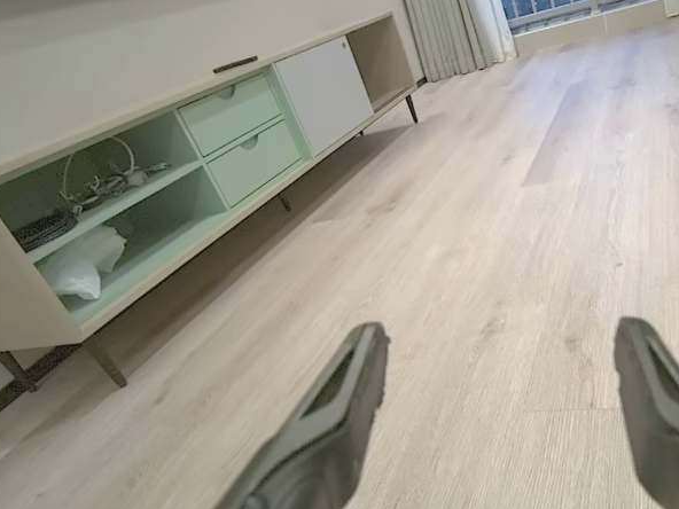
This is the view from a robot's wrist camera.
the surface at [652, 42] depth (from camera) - 2.60 metres
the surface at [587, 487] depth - 0.64 metres
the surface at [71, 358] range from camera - 1.72 metres
